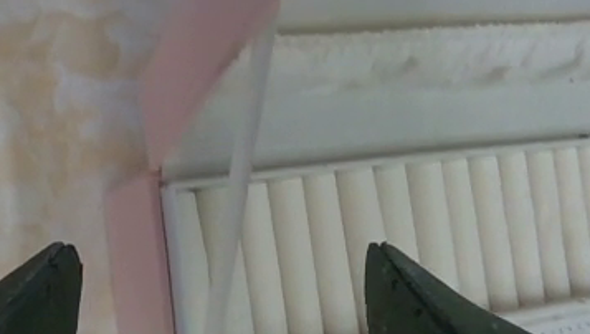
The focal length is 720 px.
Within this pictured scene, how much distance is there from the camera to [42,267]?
0.411 ft

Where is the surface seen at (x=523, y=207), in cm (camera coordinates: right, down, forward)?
(8.6, 1.6, 28.3)

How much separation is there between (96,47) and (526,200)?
0.181 m

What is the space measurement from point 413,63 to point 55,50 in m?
0.149

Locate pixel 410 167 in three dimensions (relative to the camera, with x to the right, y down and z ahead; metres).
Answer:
(0.041, 0.000, 0.263)

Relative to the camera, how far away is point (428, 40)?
204 mm

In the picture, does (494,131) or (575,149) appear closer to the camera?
(494,131)

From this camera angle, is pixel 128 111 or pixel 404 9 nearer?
pixel 404 9

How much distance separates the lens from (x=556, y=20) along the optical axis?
8.66 inches

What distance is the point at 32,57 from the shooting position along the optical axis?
0.276m

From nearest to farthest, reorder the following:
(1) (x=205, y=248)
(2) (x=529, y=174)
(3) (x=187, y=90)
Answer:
(3) (x=187, y=90)
(1) (x=205, y=248)
(2) (x=529, y=174)

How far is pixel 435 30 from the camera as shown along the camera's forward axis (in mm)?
202

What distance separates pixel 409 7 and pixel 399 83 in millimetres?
45

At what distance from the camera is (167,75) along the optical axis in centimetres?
19.5

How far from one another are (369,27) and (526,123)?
109 mm

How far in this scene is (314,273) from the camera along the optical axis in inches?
9.50

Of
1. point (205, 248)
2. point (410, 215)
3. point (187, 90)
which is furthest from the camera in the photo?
point (410, 215)

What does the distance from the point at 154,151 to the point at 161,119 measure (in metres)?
0.016

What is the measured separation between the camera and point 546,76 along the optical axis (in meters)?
0.256

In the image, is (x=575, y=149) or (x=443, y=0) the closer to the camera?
(x=443, y=0)

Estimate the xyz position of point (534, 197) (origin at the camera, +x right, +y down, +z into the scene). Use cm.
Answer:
(9.1, 1.2, 28.6)

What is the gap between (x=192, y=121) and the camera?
7.17 inches

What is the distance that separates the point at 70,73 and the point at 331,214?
0.121m
